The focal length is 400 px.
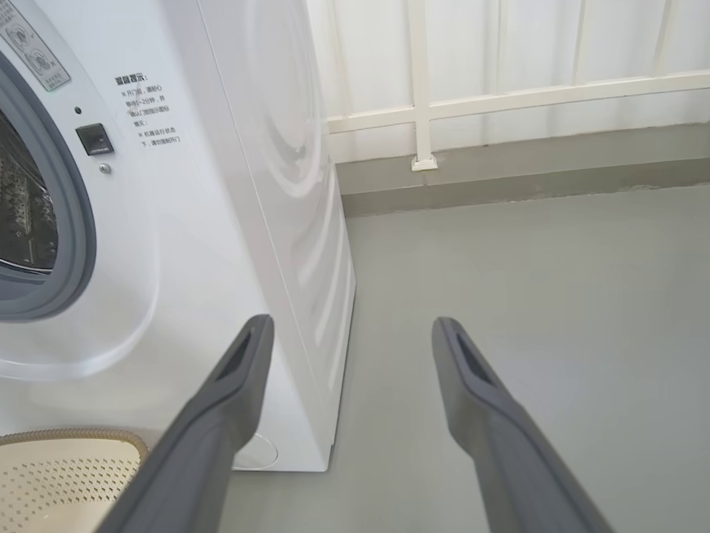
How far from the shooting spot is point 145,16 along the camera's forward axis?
0.224 m

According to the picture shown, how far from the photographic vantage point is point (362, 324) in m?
0.747

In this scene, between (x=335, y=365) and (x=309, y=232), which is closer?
(x=309, y=232)

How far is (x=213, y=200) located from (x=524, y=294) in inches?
24.22

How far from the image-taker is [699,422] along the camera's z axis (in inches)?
19.44

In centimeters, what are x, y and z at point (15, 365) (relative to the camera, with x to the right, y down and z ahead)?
(-40.3, 11.9, 45.3)

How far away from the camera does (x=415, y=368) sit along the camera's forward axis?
64.2 cm

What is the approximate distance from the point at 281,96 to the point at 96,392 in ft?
1.284

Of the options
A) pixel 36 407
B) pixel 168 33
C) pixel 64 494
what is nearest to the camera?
pixel 168 33

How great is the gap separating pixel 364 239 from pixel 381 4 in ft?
1.799

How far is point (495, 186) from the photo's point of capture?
1013mm

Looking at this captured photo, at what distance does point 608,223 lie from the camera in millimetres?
873

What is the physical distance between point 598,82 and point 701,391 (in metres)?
0.769

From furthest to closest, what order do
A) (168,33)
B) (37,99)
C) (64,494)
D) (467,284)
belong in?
(467,284) → (64,494) → (37,99) → (168,33)

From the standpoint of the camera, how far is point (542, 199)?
3.285 ft

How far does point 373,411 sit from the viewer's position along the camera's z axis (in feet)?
1.936

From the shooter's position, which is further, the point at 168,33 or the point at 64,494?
the point at 64,494

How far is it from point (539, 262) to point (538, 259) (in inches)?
0.46

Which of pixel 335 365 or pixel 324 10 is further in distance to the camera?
pixel 324 10

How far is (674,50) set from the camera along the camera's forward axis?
94.5 cm

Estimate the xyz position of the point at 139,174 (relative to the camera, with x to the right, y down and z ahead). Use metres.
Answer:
(-0.157, -0.067, 0.284)

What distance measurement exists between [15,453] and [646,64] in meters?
1.445

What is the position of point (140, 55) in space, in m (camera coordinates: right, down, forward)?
(-0.132, -0.130, 0.237)
